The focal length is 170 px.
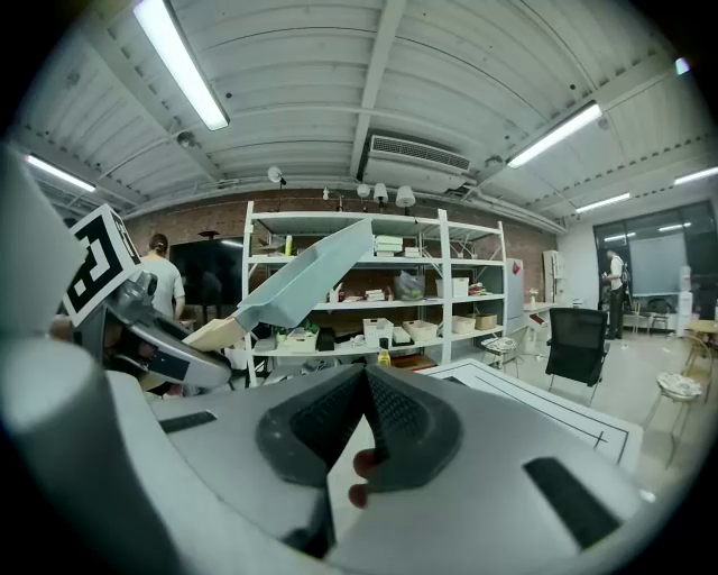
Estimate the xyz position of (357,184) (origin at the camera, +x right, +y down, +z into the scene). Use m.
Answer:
(-0.072, -1.341, 2.104)

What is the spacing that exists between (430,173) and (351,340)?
219.1 cm

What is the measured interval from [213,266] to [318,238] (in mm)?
1325

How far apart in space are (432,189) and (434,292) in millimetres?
1531

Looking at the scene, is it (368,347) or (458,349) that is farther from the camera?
(458,349)

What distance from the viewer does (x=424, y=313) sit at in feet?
7.401

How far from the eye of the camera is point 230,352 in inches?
75.66

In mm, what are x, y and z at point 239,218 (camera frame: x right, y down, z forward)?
(-1755, -928, 2013)

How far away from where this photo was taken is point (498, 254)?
2.355 m

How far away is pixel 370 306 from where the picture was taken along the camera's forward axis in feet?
5.150

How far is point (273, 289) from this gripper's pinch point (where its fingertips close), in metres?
0.234

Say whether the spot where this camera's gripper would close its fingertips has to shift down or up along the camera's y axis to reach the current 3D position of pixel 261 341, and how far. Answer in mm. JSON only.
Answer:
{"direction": "down", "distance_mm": 521}

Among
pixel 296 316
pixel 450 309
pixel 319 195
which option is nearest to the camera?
pixel 296 316

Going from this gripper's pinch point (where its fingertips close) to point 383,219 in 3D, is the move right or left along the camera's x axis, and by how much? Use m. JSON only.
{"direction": "right", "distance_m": 0.211}

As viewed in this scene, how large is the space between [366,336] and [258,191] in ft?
8.040

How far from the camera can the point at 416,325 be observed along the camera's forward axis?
1.942m

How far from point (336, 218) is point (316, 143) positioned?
115.1 cm

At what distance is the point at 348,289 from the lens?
219.3 centimetres

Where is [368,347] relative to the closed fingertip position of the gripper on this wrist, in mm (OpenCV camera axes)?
(63, 547, 1415)

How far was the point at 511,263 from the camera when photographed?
1933 mm

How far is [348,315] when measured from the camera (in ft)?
7.045

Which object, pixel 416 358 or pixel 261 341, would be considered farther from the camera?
pixel 416 358

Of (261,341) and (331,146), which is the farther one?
(331,146)

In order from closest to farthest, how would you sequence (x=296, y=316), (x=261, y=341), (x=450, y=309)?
1. (x=296, y=316)
2. (x=261, y=341)
3. (x=450, y=309)

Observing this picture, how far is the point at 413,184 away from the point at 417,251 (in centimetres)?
120.5

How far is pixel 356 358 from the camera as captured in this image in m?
1.987

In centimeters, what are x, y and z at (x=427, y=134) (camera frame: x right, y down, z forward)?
(76.8, -175.4, 152.9)
